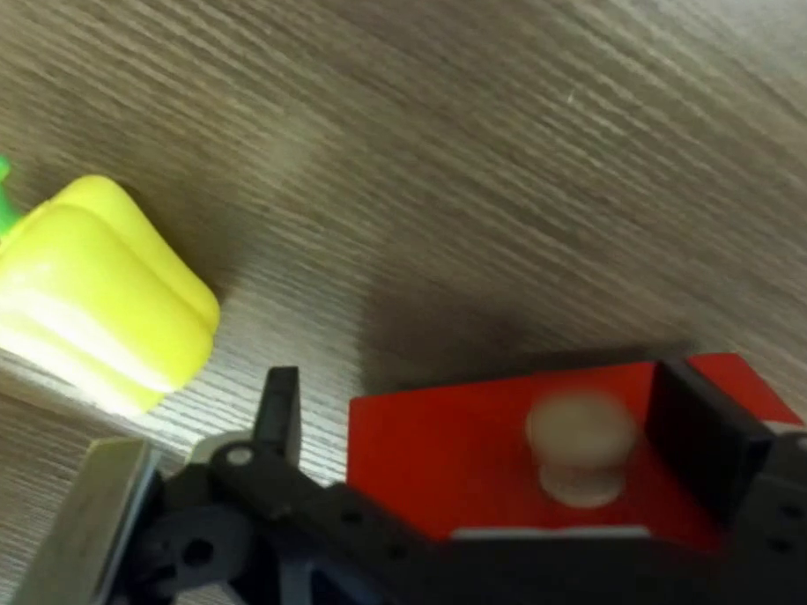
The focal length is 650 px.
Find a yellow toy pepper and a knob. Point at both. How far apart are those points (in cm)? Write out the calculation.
Yellow toy pepper: at (95, 291), depth ≈ 15.8 cm
Knob: at (584, 445), depth ≈ 15.4 cm
Offset in the image plane ≈ 12.4 cm
Depth offset = 15.8 − 15.4 = 0.4 cm
Straight-line distance = √(offset in the image plane² + depth offset²) = √(12.4² + 0.4²) = 12.4 cm
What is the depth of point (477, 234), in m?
0.19
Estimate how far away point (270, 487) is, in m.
0.10
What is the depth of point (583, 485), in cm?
15.0
